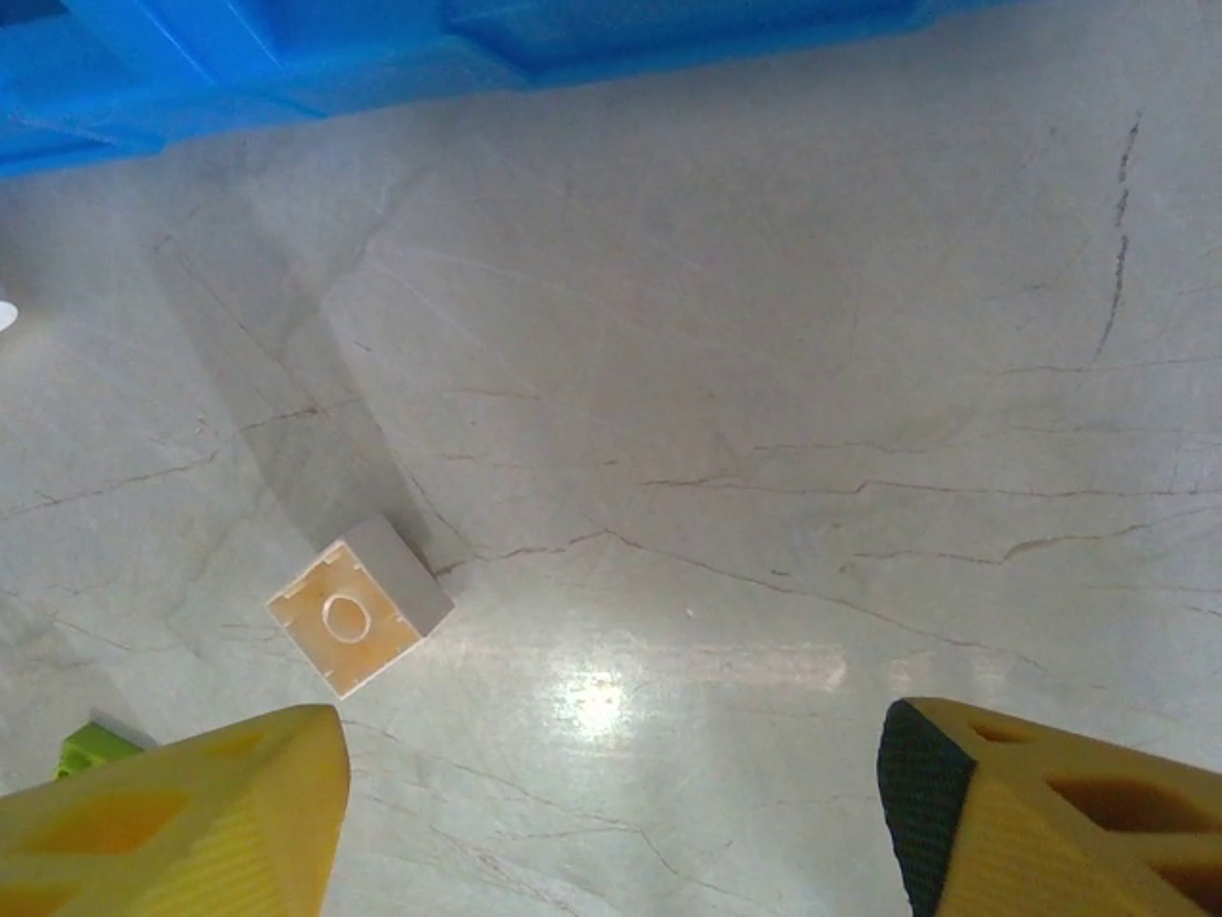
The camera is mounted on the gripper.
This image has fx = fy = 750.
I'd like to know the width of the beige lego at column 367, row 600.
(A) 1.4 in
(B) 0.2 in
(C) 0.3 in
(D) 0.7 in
(A)
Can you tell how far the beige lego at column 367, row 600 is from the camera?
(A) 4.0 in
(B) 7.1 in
(B)
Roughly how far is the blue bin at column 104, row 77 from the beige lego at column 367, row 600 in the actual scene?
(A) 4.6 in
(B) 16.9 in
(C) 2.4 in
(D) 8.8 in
(A)
